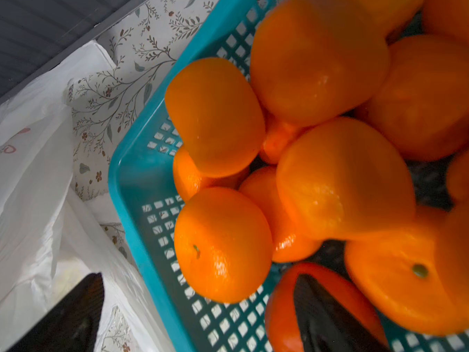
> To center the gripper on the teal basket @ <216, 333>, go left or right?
Should be right.
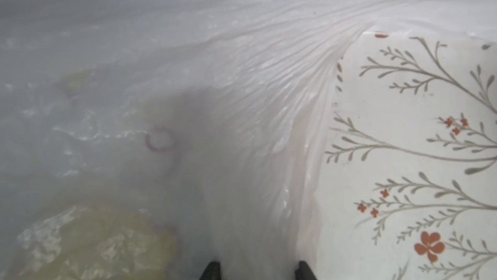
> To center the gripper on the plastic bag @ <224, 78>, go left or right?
Should be left.
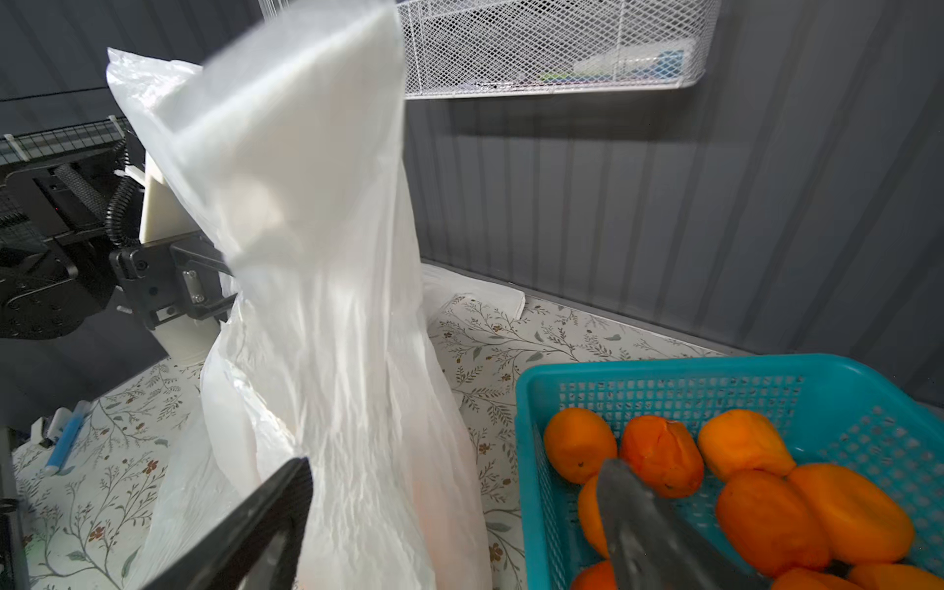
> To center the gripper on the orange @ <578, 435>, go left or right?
Should be right.
